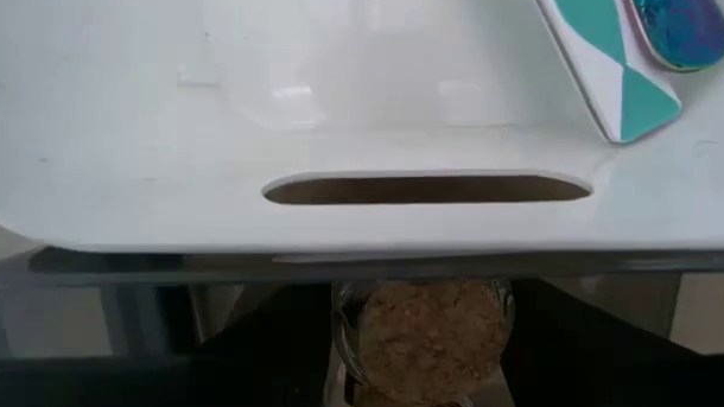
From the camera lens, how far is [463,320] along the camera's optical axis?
0.252 ft

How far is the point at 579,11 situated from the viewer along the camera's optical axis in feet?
0.234

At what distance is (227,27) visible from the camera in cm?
11.0

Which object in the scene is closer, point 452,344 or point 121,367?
point 121,367

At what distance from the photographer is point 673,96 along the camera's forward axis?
7.0cm

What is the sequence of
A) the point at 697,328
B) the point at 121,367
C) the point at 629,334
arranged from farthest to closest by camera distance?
the point at 697,328 → the point at 629,334 → the point at 121,367

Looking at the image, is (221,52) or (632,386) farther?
(221,52)

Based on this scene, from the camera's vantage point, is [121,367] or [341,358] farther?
[341,358]

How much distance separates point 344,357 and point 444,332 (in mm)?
21

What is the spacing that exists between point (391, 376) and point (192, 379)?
0.162 feet

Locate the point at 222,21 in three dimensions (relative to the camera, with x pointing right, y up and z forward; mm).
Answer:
(-40, 52, 110)

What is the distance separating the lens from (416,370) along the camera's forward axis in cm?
7.7

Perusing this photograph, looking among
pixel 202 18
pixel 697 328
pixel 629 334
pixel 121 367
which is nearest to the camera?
pixel 121 367

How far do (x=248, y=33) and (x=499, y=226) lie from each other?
0.306ft

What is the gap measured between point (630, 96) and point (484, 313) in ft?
0.164

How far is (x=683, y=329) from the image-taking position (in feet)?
0.463

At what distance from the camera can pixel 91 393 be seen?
0.036m

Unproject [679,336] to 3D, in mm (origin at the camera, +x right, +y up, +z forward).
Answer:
(121, -51, 142)

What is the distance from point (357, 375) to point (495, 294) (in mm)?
33

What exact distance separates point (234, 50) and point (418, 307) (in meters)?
0.088

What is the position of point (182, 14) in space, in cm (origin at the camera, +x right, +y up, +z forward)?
(-4.9, 5.2, 10.6)

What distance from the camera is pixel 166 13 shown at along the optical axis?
0.104 meters

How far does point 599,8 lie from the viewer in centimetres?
7.0
